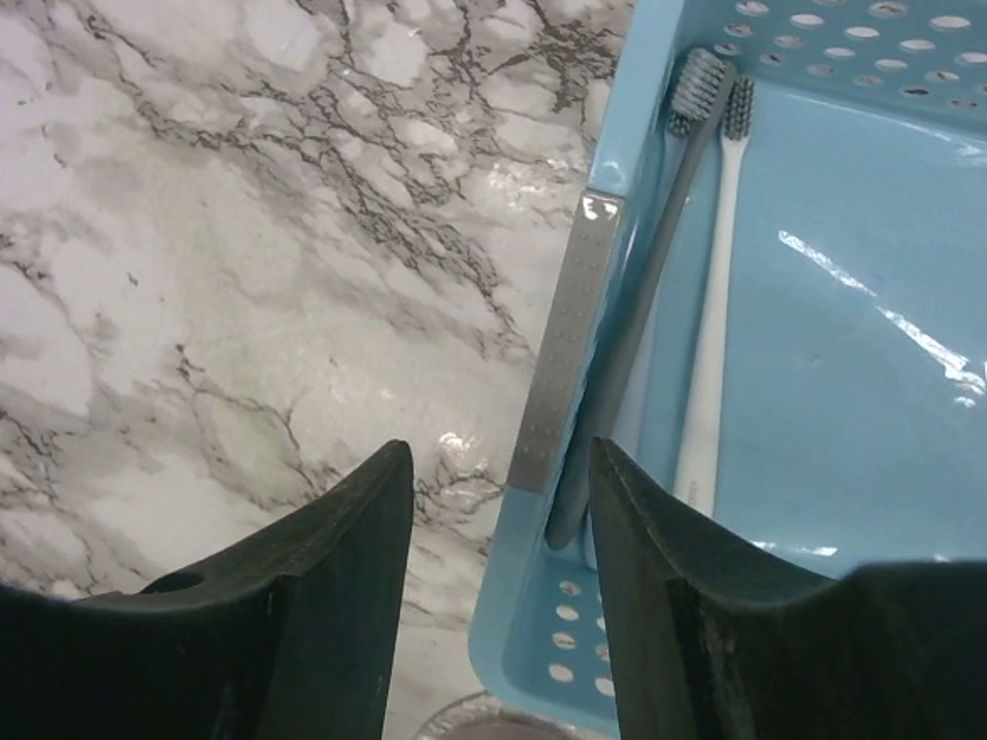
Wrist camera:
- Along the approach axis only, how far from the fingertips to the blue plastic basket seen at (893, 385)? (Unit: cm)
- 6.9 cm.
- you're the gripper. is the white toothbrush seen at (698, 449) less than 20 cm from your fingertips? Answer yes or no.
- Yes.
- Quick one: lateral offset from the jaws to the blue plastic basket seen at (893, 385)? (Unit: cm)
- Right 14.1 cm.
